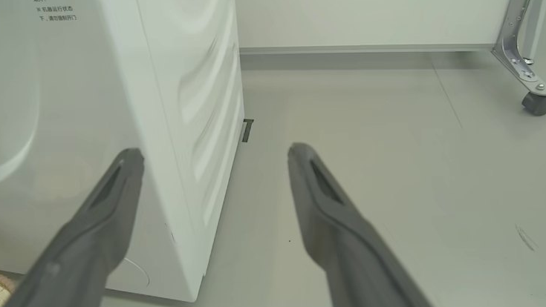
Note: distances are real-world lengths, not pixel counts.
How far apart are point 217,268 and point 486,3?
79.7cm

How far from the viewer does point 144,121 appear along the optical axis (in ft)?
0.987

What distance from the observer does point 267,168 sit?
729mm

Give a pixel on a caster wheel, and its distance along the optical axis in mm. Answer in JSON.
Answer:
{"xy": [539, 102], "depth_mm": 802}

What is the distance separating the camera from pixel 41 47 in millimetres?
246

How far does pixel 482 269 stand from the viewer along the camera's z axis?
1.894ft

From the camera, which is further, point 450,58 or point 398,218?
point 450,58

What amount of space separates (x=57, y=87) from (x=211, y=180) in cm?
29.4

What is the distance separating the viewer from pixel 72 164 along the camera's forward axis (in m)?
0.335

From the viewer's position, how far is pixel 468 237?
61.6 centimetres

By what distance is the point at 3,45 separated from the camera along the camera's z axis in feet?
0.878

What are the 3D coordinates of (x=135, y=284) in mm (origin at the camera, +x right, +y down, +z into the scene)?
(-182, 175, 493)

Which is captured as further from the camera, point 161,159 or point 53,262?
point 161,159

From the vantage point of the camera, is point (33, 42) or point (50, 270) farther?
point (33, 42)

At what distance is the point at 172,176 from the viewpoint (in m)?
0.379

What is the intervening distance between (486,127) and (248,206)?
1.672 feet

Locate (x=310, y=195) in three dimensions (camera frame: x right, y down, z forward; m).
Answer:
(0.009, 0.011, 0.100)

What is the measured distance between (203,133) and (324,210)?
0.397 meters
